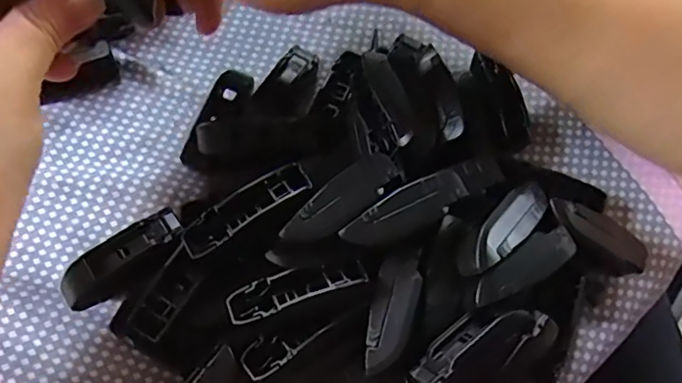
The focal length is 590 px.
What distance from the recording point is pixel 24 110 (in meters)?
0.20

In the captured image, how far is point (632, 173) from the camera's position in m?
0.31

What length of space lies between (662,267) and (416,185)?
139 millimetres

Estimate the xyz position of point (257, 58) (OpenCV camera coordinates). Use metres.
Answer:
(-0.045, -0.071, 0.315)

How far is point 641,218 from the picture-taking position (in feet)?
0.97

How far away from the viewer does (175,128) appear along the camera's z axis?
0.961 ft

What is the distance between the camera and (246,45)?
317mm

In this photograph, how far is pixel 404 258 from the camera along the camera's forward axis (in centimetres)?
24.1

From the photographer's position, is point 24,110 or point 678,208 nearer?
point 24,110

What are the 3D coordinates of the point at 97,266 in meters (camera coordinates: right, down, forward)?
(-0.099, 0.031, 0.233)

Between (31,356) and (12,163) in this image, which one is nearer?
(12,163)

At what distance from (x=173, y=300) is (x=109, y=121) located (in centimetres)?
11.0

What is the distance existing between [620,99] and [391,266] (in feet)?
0.41

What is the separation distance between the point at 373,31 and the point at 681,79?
148 mm

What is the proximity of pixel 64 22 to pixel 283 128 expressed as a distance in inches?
4.06

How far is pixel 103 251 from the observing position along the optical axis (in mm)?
236

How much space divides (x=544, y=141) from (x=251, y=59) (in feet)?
0.52

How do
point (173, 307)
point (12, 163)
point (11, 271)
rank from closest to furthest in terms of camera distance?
point (12, 163), point (173, 307), point (11, 271)

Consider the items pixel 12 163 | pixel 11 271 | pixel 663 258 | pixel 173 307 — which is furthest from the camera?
pixel 663 258

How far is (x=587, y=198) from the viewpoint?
28.6cm

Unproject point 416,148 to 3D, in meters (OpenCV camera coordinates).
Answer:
(0.033, -0.019, 0.262)

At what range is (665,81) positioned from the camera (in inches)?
9.96
